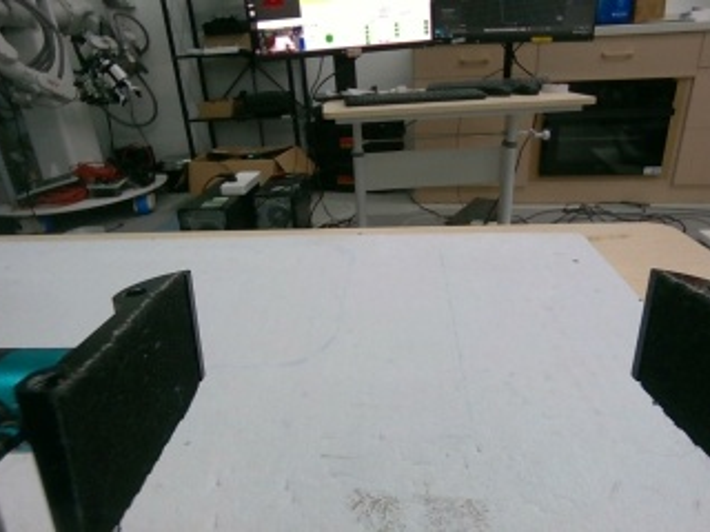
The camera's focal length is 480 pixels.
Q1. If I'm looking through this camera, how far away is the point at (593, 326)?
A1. I'd estimate 0.278 meters.

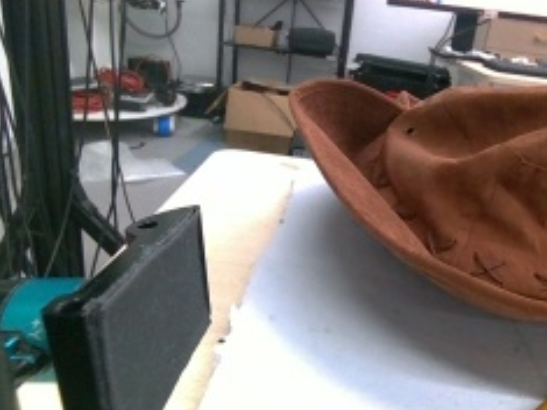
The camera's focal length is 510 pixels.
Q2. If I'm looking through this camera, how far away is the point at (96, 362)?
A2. I'd estimate 0.069 meters.

